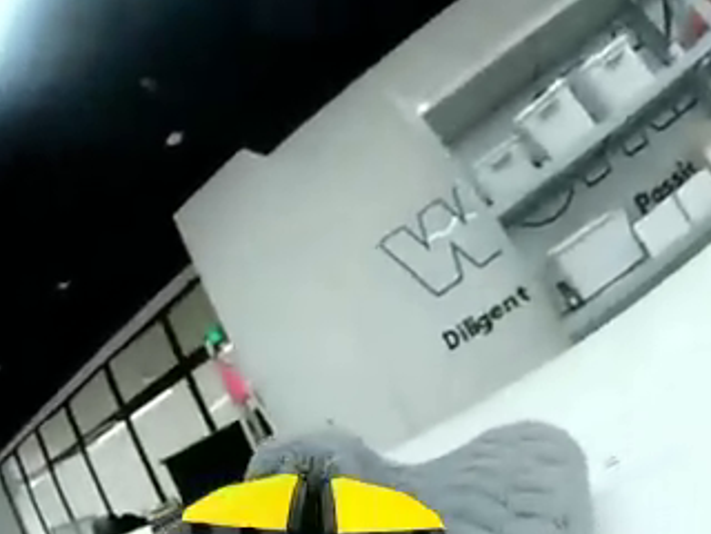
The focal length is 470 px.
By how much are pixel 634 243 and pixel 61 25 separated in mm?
2676

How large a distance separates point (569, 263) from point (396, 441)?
4.534 ft

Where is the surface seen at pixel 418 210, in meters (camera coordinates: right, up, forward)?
(0.365, 0.321, 2.669)

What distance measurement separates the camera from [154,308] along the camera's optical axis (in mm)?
3961

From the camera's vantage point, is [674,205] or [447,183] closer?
[674,205]

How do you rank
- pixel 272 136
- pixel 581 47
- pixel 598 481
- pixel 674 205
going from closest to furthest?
pixel 598 481 < pixel 674 205 < pixel 581 47 < pixel 272 136

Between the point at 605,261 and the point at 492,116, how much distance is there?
1.033 m

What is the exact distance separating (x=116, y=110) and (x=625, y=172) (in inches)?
106.76

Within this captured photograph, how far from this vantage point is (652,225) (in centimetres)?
175.7

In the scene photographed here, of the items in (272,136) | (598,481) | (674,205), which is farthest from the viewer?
(272,136)

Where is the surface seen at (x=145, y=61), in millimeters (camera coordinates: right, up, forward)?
(-1004, 1018, 1983)

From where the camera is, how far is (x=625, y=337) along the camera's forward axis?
22.17 inches

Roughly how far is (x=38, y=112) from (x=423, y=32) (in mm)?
2283

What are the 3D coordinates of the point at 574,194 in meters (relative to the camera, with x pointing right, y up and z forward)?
(1.178, 0.378, 2.311)

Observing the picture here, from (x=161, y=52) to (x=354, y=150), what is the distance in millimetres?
1306

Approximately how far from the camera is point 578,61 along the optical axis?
2.301m

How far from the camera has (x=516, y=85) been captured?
7.503 feet

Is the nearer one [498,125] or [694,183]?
[694,183]

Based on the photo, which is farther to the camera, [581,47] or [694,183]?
[581,47]

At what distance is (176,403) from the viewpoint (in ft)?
12.732

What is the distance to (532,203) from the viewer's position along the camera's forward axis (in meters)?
2.349

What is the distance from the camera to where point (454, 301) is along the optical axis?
256.3cm

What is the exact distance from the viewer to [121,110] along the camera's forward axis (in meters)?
2.151
